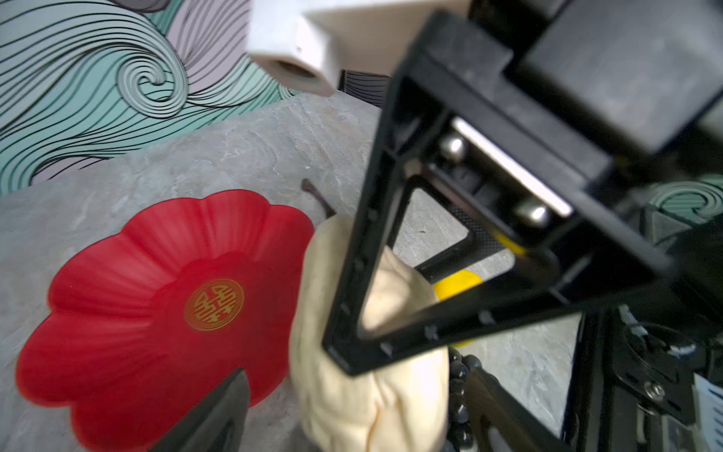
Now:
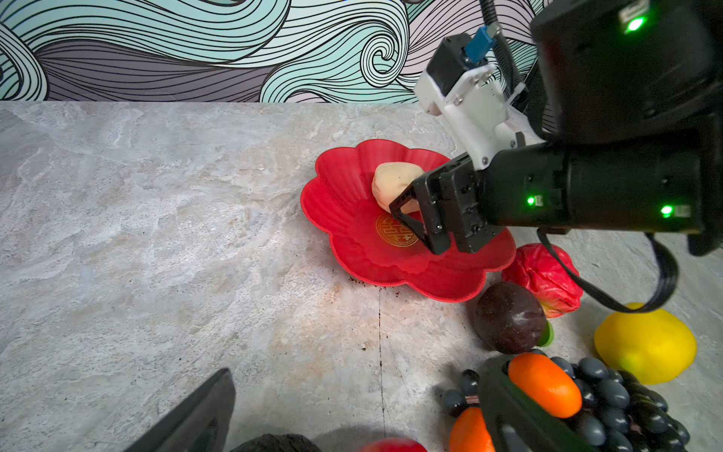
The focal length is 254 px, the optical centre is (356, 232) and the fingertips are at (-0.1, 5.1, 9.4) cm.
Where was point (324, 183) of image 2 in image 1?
[74, 309]
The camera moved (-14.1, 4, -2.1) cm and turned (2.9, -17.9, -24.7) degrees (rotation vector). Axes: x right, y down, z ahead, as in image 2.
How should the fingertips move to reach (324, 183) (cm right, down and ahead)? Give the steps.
Same point in image 1: (74, 309)
Lens distortion: small
Without the rotation = (74, 309) rotated by (-2.9, 17.9, 24.7) degrees = (200, 221)
Disparity in x = 200 - 324 = -124 px
Pixels from centre = 200 - 356 = -156 px
Depth = (focal length * move right - pixels from centre * move ahead) / disparity = (254 * (-14.1) - (-156) * (-2.1)) / (-124) = (-3581.4 - 327.6) / (-124) = -3909 / (-124) = 31.5 cm
Right of the camera ~ -4.0 cm
Down from the camera ~ -5.6 cm
From the fingertips = (right, down, depth) - fingertips = (-4.0, -5.6, 31.5) - (-0.1, 5.1, 9.4) = (-3.9, -10.7, 22.1) cm
Between the fingers? no
